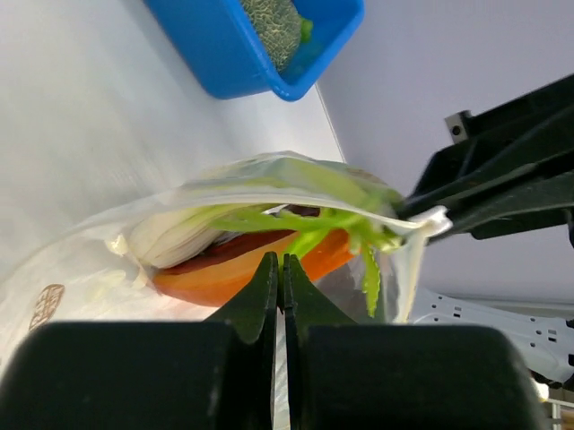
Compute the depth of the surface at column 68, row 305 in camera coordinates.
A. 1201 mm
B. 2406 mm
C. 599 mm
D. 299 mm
D
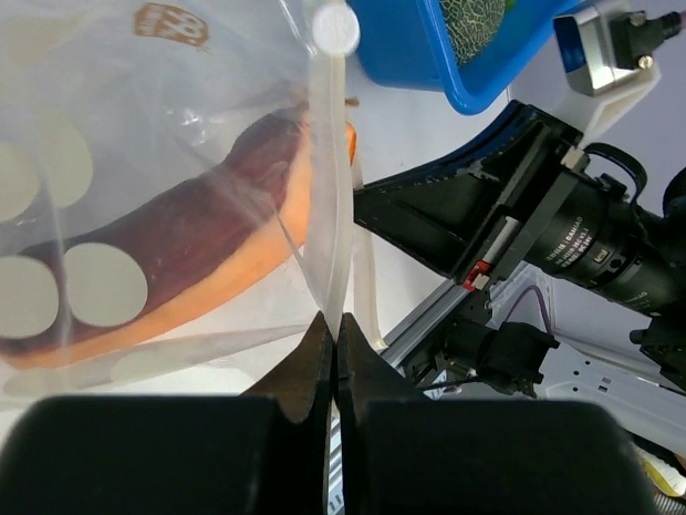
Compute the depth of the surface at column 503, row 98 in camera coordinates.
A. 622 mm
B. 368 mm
A
